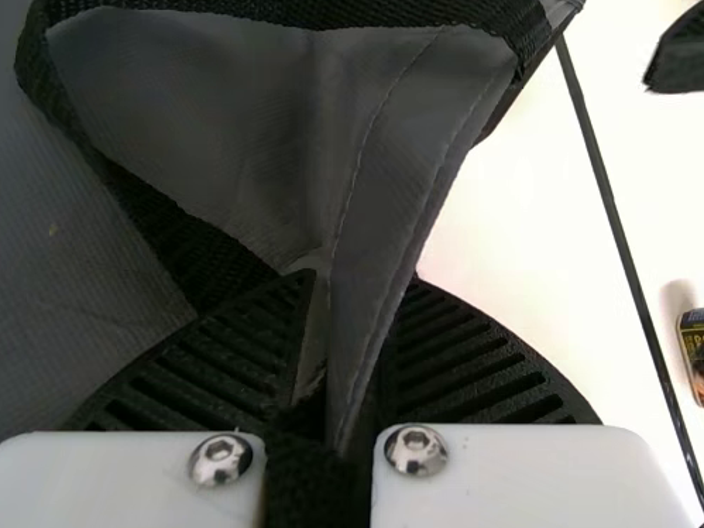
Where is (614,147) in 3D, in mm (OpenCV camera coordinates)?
(252, -112, 508)

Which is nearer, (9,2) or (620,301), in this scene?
(9,2)

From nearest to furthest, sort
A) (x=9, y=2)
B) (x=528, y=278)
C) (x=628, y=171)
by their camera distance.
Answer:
(x=9, y=2), (x=528, y=278), (x=628, y=171)

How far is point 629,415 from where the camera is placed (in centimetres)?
45.1

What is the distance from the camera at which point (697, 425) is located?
1.623 feet

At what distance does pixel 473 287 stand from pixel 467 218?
0.05 m

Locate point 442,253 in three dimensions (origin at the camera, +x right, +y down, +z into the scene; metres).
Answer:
(0.064, -0.008, 0.389)

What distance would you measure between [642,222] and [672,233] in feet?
0.16

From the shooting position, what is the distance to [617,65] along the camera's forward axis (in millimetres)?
533

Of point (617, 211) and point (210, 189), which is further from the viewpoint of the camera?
point (617, 211)

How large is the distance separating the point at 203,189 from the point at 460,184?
206 millimetres

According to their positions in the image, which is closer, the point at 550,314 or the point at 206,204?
the point at 206,204

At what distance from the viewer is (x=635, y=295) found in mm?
483

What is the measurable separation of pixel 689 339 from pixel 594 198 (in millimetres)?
161

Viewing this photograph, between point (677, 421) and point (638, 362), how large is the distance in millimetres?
71

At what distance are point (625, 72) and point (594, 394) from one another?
13.00 inches

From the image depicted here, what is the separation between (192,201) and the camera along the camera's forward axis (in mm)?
266

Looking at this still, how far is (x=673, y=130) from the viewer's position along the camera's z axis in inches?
22.19

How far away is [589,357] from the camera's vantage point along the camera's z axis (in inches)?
17.29

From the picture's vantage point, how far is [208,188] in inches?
10.65

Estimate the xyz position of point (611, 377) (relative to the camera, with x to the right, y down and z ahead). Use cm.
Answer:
(21.7, 9.5, 44.9)

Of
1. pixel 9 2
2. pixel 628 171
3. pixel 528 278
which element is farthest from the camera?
pixel 628 171

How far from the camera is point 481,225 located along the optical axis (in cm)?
41.1
